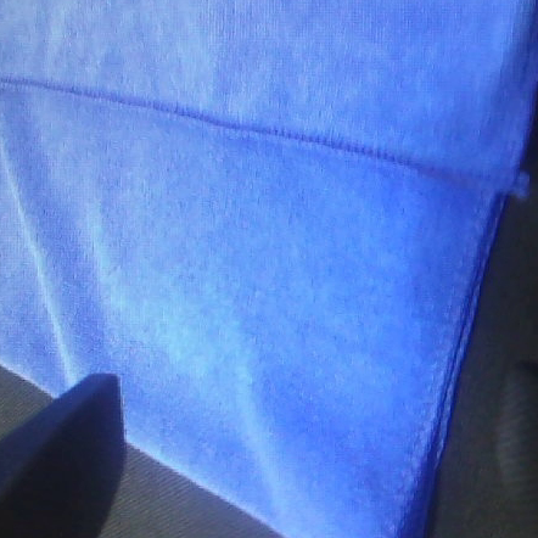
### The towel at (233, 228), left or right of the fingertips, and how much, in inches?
Just about 0.9 in to the left.

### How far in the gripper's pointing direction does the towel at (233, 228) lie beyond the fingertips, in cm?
I'd say 10.5 cm.

